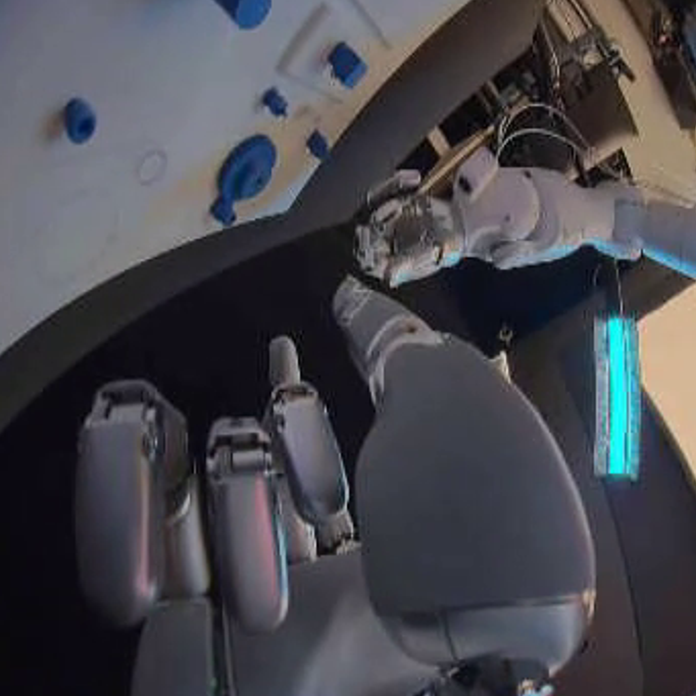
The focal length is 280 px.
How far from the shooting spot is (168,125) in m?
0.136

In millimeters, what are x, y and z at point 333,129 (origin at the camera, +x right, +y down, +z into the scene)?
(-19, -217, 306)

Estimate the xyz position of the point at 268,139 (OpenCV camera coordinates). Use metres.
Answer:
(-0.073, -0.155, 0.225)

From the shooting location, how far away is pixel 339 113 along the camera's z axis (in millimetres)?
282

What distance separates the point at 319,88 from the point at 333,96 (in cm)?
3.3

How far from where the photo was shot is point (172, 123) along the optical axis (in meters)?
0.138

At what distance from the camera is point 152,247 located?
0.690ft

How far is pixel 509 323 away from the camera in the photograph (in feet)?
8.244

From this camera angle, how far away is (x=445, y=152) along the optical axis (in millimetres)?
1438

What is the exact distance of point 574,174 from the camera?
40.39 inches

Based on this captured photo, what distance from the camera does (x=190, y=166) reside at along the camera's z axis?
18.3cm

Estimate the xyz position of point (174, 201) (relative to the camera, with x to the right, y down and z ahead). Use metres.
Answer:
(-0.144, -0.101, 0.195)

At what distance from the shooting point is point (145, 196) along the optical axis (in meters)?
0.164
